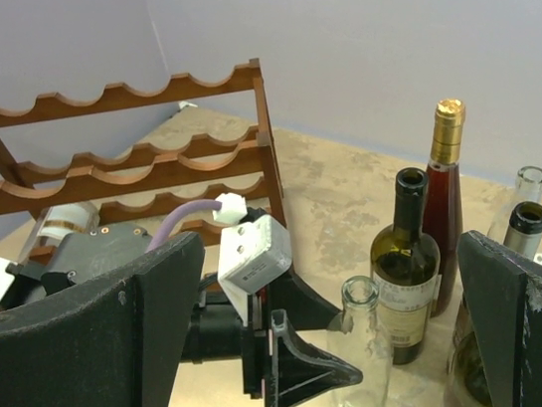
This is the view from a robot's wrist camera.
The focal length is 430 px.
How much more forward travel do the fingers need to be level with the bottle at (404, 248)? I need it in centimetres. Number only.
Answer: 14.8
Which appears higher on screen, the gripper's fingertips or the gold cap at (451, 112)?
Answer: The gold cap at (451, 112)
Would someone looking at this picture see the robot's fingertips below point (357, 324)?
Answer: No
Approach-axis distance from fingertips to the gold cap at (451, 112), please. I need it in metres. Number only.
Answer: 0.237
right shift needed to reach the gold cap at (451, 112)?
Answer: Yes
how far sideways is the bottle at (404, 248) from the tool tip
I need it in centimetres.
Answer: 7.2 to the right
